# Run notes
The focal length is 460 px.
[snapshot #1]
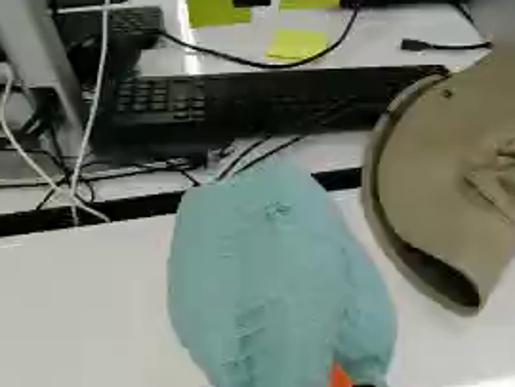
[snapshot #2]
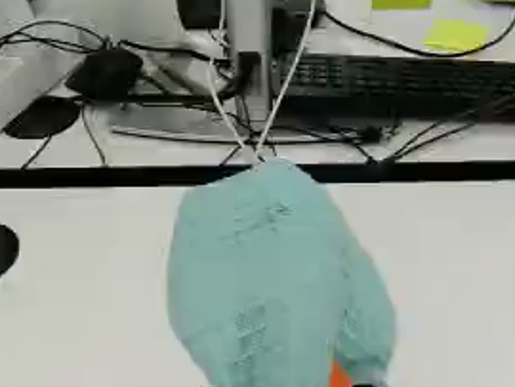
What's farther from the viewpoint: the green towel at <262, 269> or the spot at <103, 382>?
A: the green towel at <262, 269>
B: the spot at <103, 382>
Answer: B
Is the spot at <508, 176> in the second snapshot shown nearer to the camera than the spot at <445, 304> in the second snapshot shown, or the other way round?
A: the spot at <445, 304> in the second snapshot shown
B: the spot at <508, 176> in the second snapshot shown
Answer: A
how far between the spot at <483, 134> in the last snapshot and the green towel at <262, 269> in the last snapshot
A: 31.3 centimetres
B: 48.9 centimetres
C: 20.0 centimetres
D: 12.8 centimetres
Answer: B
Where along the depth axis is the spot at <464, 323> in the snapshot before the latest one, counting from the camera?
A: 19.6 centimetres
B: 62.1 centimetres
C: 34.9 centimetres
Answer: C
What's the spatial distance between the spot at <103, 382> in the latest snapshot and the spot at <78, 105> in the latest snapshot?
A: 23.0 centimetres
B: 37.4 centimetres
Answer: B
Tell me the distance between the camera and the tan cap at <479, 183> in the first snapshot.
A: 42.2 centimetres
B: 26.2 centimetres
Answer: A
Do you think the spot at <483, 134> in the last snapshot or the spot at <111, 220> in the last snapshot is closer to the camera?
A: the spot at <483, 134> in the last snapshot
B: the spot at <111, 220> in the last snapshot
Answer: B
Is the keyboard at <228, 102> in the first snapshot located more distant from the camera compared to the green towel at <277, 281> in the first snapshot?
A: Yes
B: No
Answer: A
